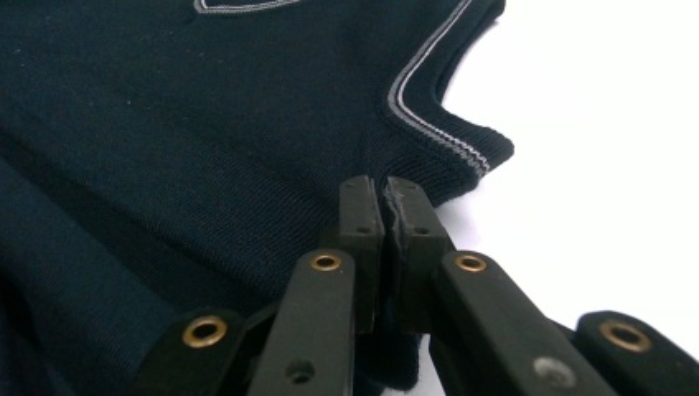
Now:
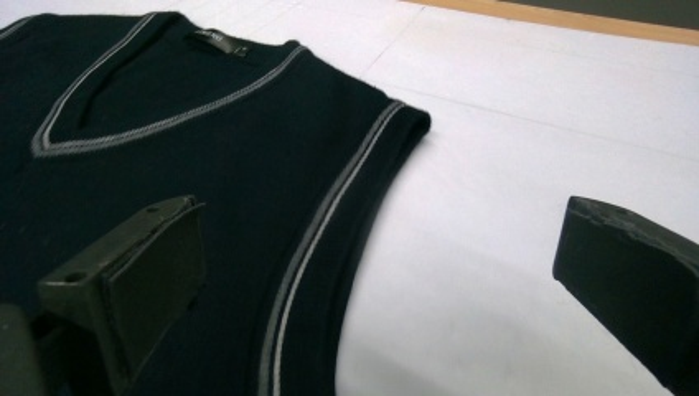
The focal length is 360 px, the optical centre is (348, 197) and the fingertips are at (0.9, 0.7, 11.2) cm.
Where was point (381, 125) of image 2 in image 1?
[465, 3]
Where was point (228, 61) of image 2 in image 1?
out of view
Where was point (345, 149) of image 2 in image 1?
[436, 18]
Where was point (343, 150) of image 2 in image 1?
[435, 19]
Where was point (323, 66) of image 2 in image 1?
out of view
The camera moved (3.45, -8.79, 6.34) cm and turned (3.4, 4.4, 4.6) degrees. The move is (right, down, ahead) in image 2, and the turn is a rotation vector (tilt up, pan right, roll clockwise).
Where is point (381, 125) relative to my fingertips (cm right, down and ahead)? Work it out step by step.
Same point in image 1: (465, 3)
Lens distortion: small
Without the rotation = (465, 3) rotated by (-3.4, -4.4, -4.6) degrees = (418, 26)
Parallax in y = 26 - 125 = -99 px
Pixels from centre = 26 - 197 = -171 px
Depth = (focal length · move down - pixels from centre · move ahead) / parallax = (360 · (-8.79) - (-171) · 6.34) / (-99) = (-3164.4 - (-1084.14)) / (-99) = -2080.26 / (-99) = 21.0 cm
Right of the camera = (x - centre x) · depth / focal length = (381 - 348) · 21.0 / 360 = 1.9 cm
Down from the camera = (y - centre y) · depth / focal length = (125 - 197) · 21.0 / 360 = -4.2 cm
Offset = (right, down, depth) - fingertips = (1.9, -4.2, 21.0) - (0.9, 0.7, 11.2) = (1.0, -4.9, 9.8) cm
Would closing now pinch that exact spot? no
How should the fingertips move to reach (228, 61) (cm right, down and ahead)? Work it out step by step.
Same point in image 1: out of view, so can't triangulate
Estimated depth ≈ 26.5 cm
Right of the camera = (x - centre x) · depth / focal length = (228 - 348) · 26.5 / 360 = -8.8 cm
Down from the camera = (y - centre y) · depth / focal length = (61 - 197) · 26.5 / 360 = -10.0 cm
Offset = (right, down, depth) - fingertips = (-8.8, -10.0, 26.5) - (0.9, 0.7, 11.2) = (-9.7, -10.7, 15.3) cm
Would closing now pinch that exact spot? no
